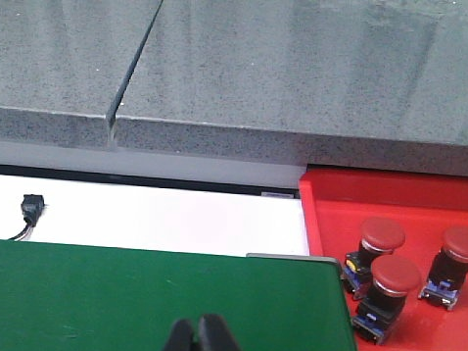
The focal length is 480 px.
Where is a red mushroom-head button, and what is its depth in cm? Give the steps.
Position in the image: (382, 232)
Opposite edges: (361, 233), (404, 233)
Size in pixels = 404 - 361 = 43 px
Physical size ≈ 3.6 cm
Distance = focal length · physical size / size in pixels = 480 · 3.6 / 43 = 40.2 cm
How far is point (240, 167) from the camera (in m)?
0.561
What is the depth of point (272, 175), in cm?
56.7
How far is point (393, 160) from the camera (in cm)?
52.0
